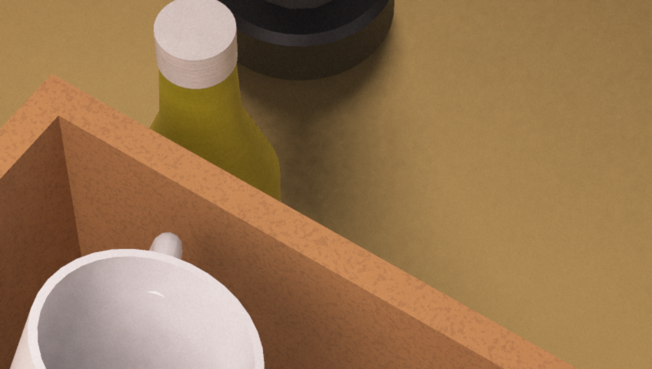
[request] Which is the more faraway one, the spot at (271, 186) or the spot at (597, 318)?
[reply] The spot at (597, 318)
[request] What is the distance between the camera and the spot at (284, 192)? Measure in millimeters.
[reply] About 1012 mm
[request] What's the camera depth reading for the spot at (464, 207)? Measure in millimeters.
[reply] About 1008 mm
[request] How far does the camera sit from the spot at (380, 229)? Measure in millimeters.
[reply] About 1001 mm
